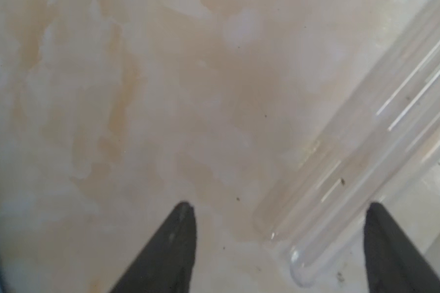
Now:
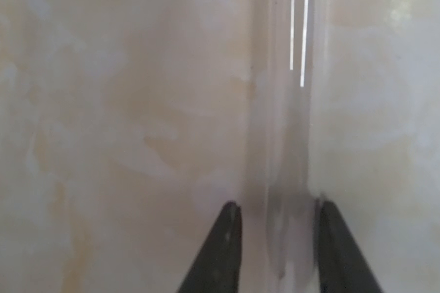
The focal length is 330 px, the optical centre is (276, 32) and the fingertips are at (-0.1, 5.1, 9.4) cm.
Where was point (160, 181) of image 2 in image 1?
[199, 21]
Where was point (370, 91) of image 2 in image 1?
out of view
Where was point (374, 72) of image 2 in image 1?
out of view
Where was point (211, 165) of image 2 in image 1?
[239, 6]
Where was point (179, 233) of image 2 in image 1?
[210, 64]
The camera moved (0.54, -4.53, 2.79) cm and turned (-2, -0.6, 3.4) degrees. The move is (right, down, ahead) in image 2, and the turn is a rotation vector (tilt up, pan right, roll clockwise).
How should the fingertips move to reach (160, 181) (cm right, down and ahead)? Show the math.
Match in image 1: (199, 21)
Lens distortion: small
Corrected for the turn = (199, 21) rotated by (2, 0.6, -3.4) degrees = (202, 14)
Shift in y = 14 - 181 = -167 px
Pixels from centre = 14 - 32 = -18 px
Depth = (focal length * move down - pixels from centre * move ahead) / shift = (330 * (-4.53) - (-18) * 2.79) / (-167) = (-1494.9 - (-50.22)) / (-167) = -1444.68 / (-167) = 8.7 cm
Right of the camera ≈ -3.0 cm
Down from the camera ≈ 3.6 cm
Offset = (right, down, depth) - fingertips = (-3.0, 3.6, 8.7) - (-0.1, 5.1, 9.4) = (-2.9, -1.5, -0.7) cm
Is that point where the fingertips would close? maybe
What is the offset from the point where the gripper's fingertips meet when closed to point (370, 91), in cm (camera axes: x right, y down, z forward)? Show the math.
Match in image 1: out of view, so can't triangulate
Depth by eye ≈ 7.8 cm
Right of the camera = (x - centre x) * depth / focal length = (370 - 276) * 7.8 / 330 = 2.2 cm
Down from the camera = (y - centre y) * depth / focal length = (91 - 32) * 7.8 / 330 = 1.4 cm
Offset = (right, down, depth) - fingertips = (2.2, 1.4, 7.8) - (-0.1, 5.1, 9.4) = (2.3, -3.7, -1.6) cm
Is that point where the fingertips would close? no
